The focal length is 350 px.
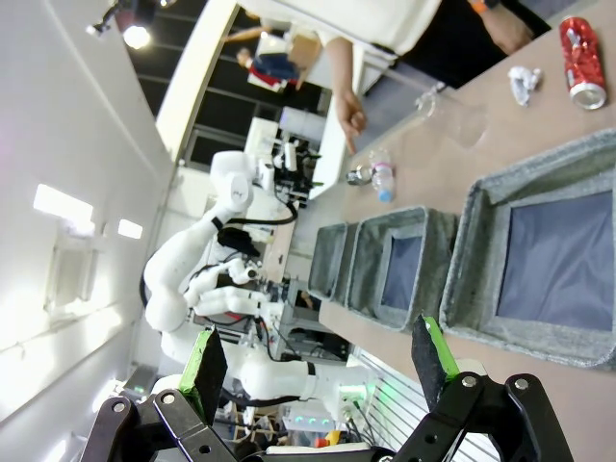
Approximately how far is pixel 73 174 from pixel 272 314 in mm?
1969

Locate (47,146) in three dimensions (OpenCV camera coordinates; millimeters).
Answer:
(-1788, -649, 1922)

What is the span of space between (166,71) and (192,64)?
469 mm

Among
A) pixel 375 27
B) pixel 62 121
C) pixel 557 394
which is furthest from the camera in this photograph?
pixel 62 121

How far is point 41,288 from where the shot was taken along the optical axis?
84.13 inches

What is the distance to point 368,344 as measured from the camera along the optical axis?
0.820 metres

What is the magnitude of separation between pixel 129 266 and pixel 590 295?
4876 millimetres

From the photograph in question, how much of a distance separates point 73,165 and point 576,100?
3.036 m

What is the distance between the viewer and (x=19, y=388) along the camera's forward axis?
177.3 centimetres

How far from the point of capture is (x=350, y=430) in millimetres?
1012

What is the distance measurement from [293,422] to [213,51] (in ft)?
18.523

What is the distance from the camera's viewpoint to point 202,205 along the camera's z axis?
575.7cm

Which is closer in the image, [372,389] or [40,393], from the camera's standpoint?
[372,389]

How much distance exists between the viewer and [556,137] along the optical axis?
0.384 metres

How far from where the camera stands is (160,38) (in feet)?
16.894

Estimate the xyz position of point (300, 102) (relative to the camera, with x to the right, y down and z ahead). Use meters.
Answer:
(-0.072, -2.268, 5.506)

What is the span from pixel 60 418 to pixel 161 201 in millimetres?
3749

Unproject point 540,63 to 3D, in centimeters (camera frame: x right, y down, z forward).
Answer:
(37.2, -28.0, 41.6)

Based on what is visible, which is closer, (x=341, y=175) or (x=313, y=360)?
(x=341, y=175)

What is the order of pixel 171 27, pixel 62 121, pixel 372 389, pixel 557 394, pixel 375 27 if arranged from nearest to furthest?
pixel 557 394 → pixel 375 27 → pixel 372 389 → pixel 62 121 → pixel 171 27

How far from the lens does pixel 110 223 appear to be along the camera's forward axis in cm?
344.1

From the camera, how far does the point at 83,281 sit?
2.895m

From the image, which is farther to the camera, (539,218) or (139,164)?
(139,164)
